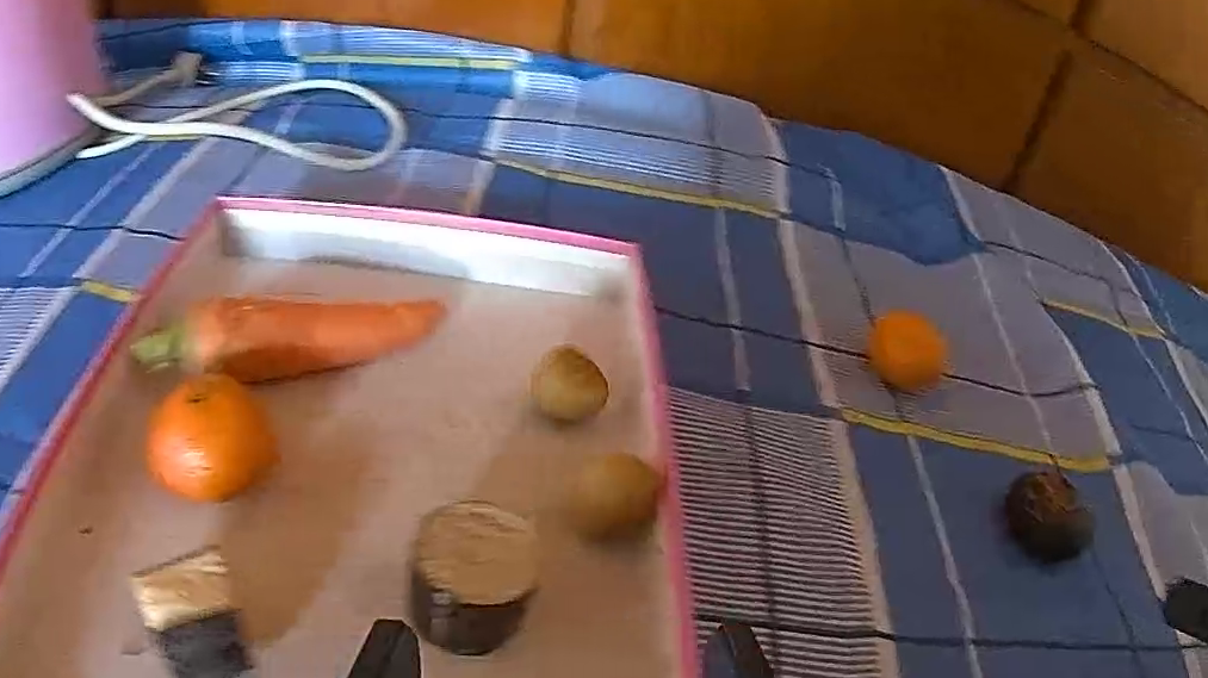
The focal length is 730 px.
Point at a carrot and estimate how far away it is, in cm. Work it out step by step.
Location: (249, 339)
Opposite edges: (288, 299), (288, 377)
Size in the image = 377 − 299 = 78 px
Real size ≈ 2.7 cm
Distance = focal length × real size / size in the image = 730 × 2.7 / 78 = 25.3 cm
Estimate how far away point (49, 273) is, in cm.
28.0
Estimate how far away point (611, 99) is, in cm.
45.7
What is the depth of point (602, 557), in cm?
22.3
